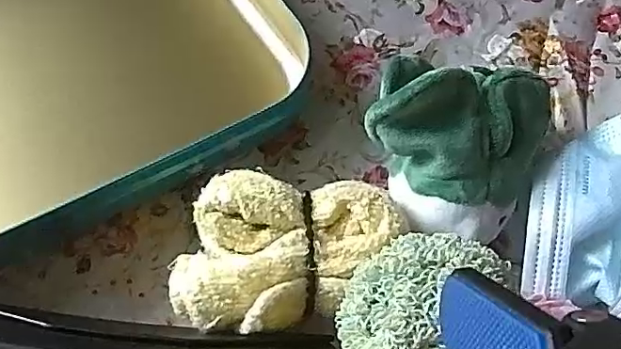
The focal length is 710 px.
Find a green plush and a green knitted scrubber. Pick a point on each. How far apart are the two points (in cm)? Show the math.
Green plush: pixel (462, 133), depth ≈ 25.7 cm
Green knitted scrubber: pixel (401, 311), depth ≈ 20.3 cm
Offset across the image ≈ 6.4 cm
Depth offset = 25.7 - 20.3 = 5.4 cm
Distance = √(offset across the image² + depth offset²) = √(6.4² + 5.4²) = 8.4 cm
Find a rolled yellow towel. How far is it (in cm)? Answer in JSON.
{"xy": [283, 250], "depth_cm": 25.7}
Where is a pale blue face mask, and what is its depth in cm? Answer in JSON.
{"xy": [589, 208], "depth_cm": 25.2}
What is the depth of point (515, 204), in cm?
26.9
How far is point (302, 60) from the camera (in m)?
0.33
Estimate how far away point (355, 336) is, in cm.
22.2
